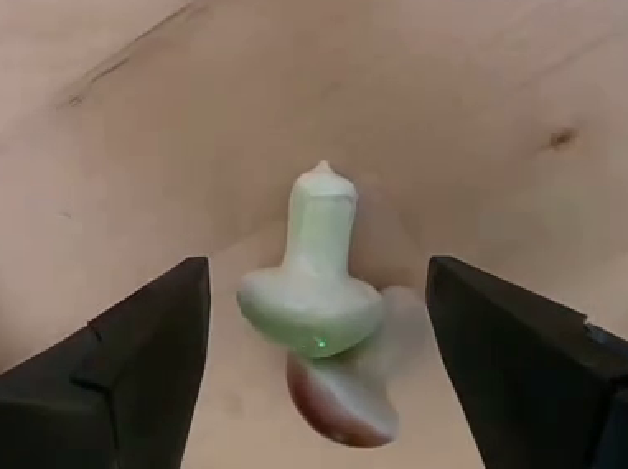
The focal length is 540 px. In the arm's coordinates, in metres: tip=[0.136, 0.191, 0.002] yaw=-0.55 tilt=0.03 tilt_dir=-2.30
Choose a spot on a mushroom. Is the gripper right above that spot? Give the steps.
Mushroom: at (314, 275)
Going straight down, the gripper lands at: (320, 290)
Gap right in the image ≈ -0.001 m
Gap up in the image ≈ 0.006 m
Image right, in the arm's axes = (cos(yaw), sin(yaw)) = (cos(-0.55), sin(-0.55)) = (0.853, -0.523)
Image up, in the arm's axes = (-sin(yaw), cos(yaw)) = (0.523, 0.853)
Move = gap right · image right + gap up · image up = -0.001 · (0.853, -0.523) + 0.006 · (0.523, 0.853) = (0.002, 0.006) m
Target = tip + move = (0.136, 0.191) + (0.002, 0.006) = (0.138, 0.197) m
Length of the move = √(0.002² + 0.006²) = 0.006 m
Lined up (within 0.02 m)? 0.006 < 0.02, so yes
